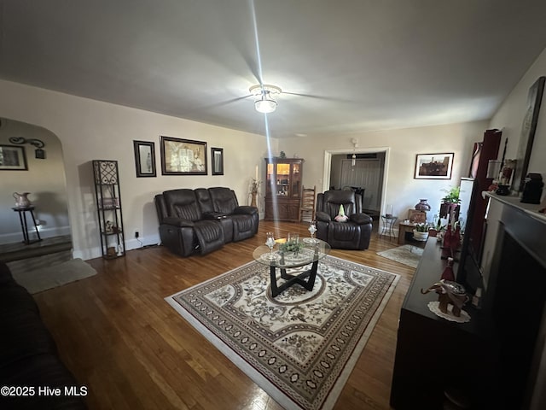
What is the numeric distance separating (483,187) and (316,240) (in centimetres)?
215

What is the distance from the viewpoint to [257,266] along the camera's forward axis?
312 centimetres

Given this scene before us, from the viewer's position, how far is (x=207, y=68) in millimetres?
2051

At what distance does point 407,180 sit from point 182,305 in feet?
15.6

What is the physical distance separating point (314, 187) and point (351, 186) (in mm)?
2366

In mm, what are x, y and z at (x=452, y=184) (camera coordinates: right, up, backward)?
(3481, 389, -4125)

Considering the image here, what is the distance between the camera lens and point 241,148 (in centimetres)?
547

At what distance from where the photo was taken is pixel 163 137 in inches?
155

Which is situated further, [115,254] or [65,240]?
[65,240]

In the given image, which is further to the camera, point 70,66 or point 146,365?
point 70,66

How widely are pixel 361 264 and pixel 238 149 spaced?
3.88 metres

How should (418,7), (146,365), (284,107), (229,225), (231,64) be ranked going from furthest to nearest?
(229,225) > (284,107) > (231,64) > (146,365) > (418,7)

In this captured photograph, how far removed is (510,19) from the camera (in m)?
1.32

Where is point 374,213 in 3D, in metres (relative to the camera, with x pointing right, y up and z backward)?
(3.40, -0.30, -7.09)

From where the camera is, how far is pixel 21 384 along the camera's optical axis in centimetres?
91

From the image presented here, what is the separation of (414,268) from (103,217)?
471cm

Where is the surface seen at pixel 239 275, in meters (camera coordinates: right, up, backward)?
(-0.45, -0.94, -2.84)

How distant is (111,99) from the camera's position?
3094 millimetres

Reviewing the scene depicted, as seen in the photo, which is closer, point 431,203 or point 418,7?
point 418,7

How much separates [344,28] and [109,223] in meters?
3.97

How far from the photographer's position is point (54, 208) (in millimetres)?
4383

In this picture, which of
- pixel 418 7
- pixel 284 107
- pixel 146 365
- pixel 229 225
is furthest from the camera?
pixel 229 225

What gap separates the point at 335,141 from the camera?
217 inches
